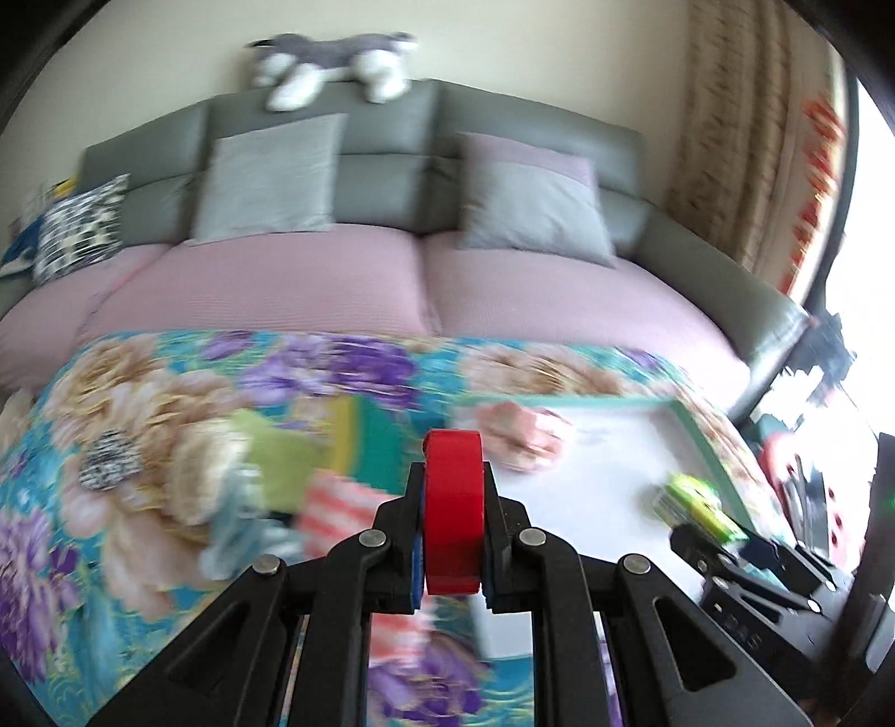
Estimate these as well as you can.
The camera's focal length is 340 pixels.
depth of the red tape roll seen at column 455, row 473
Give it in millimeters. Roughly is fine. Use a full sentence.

Looking through the camera, the red tape roll seen at column 455, row 473 is about 91 millimetres away.

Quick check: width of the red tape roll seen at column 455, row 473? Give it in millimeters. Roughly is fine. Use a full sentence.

Width-wise, the red tape roll seen at column 455, row 473 comes in at 16 millimetres.

